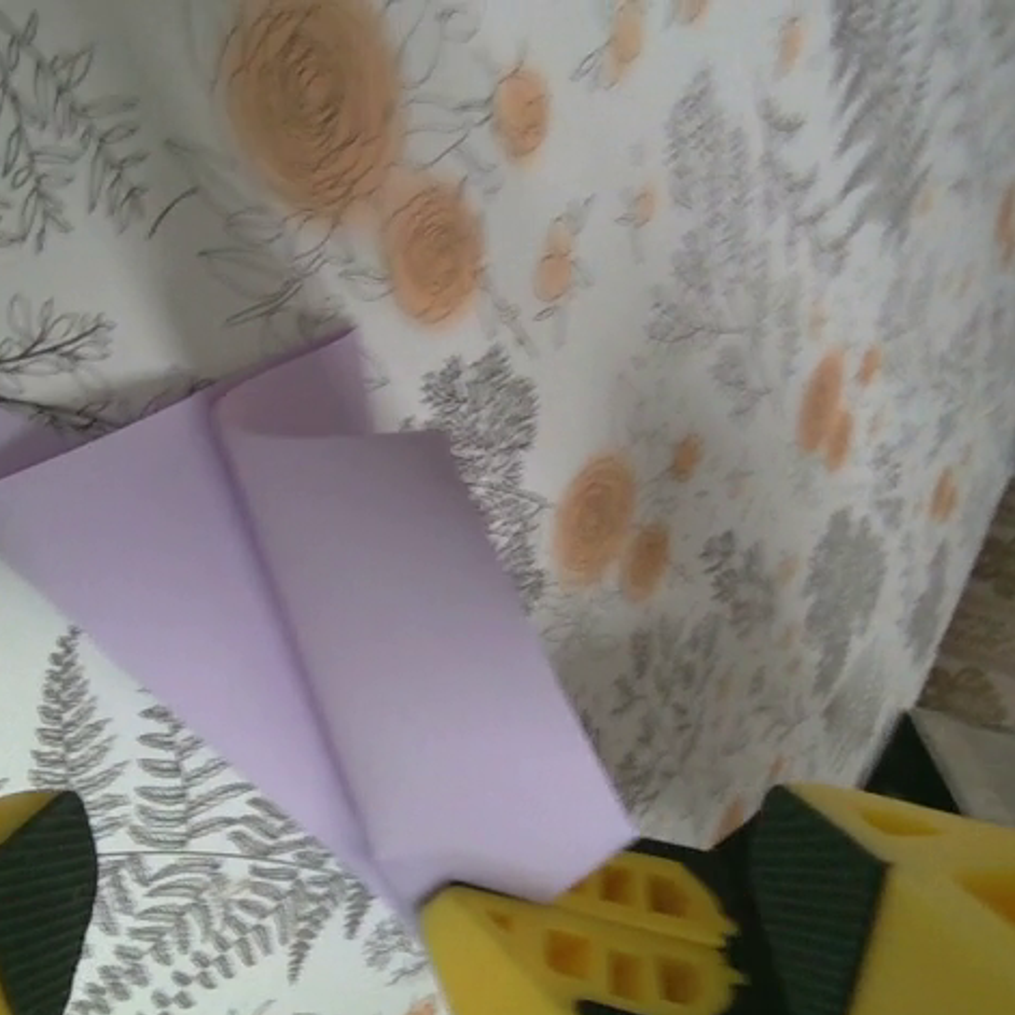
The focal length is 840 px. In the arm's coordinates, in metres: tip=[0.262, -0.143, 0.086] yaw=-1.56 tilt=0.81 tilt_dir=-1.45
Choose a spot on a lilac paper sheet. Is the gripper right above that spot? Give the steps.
Lilac paper sheet: at (285, 565)
Going straight down, the gripper lands at: (104, 616)
Error right in the picture ≈ 0.029 m
Error up in the picture ≈ 0.004 m
Picture right, in the arm's axes = (cos(yaw), sin(yaw)) = (cos(-1.56), sin(-1.56)) = (0.011, -1.000)
Picture up, in the arm's axes = (-sin(yaw), cos(yaw)) = (1.000, 0.011)
Move = error right × picture right + error up × picture up = 0.029 × (0.011, -1.000) + 0.004 × (1.000, 0.011) = (0.004, -0.029) m
New position = tip + move = (0.262, -0.143) + (0.004, -0.029) = (0.266, -0.172) m
Distance to move = √(0.004² + (-0.029)²) = 0.029 m
Lined up (within 0.02 m)? 0.029 ≥ 0.02, so no
